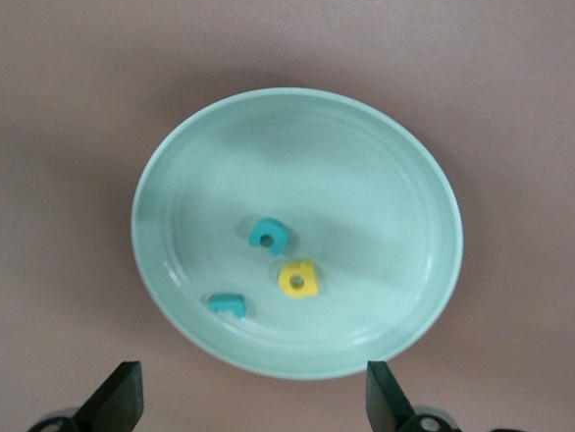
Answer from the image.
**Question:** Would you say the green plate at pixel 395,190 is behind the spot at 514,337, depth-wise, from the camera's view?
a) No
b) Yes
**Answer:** a

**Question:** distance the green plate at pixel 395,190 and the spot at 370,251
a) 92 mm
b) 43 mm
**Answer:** b

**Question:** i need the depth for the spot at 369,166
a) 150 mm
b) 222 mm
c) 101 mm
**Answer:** b

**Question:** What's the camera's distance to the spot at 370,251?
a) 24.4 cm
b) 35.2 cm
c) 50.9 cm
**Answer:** a

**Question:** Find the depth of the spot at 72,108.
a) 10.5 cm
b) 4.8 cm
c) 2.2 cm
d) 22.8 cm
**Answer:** d

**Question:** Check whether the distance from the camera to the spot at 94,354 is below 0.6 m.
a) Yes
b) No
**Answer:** a

